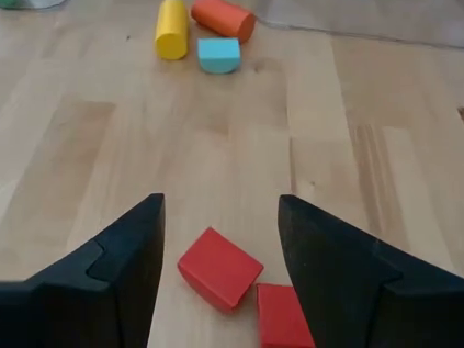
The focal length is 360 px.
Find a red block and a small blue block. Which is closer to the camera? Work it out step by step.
Red block: at (218, 267), depth ≈ 18.9 cm
Small blue block: at (218, 49), depth ≈ 31.1 cm
Compare the depths: 18.9 < 31.1
Answer: red block
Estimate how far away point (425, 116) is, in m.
0.28
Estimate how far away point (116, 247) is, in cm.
7.2
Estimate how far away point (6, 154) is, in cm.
26.0
